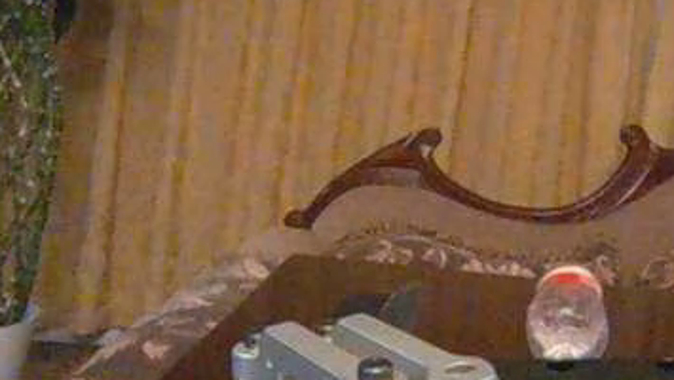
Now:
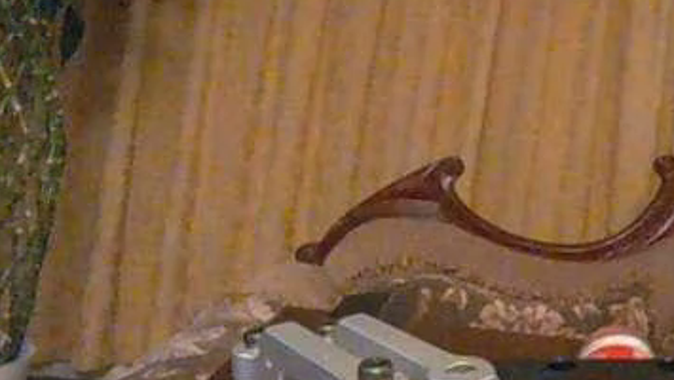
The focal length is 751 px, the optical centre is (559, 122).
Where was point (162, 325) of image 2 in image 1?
[157, 290]
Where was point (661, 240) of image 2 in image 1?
[627, 204]
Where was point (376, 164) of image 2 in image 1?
[358, 134]
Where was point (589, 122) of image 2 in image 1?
[561, 94]
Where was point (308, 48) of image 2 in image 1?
[290, 24]
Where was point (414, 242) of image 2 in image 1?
[396, 207]
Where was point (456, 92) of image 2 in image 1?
[433, 65]
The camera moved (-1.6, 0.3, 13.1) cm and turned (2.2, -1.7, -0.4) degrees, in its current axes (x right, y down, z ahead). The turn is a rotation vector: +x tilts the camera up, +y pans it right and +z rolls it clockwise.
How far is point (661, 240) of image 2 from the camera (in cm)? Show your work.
In image 1: (627, 204)
Lens distortion: small
With the camera's turn undone = (627, 204) rotated by (-2.2, 1.7, 0.4) degrees = (649, 234)
Parallax in x = 649 - 661 = -12 px
Pixels from centre = 649 - 559 = 90 px
Depth = (focal length × move right - pixels from centre × move ahead) / parallax = (751 × (-1.6) - 90 × 13.1) / (-12) = (-1201.6 - 1179) / (-12) = -2380.6 / (-12) = 198.4 cm
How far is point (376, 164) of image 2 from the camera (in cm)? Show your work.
In image 1: (358, 134)
Lens distortion: small
With the camera's turn undone = (358, 134) rotated by (-2.2, 1.7, 0.4) degrees = (381, 161)
Parallax in x = 381 - 376 = 5 px, too small to triangulate
Depth ≈ 238.8 cm
